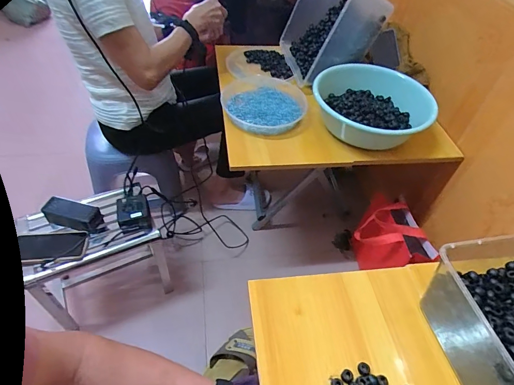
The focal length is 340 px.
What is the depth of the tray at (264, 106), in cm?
93.8
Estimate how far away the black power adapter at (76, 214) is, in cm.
85.3
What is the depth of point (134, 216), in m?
0.84
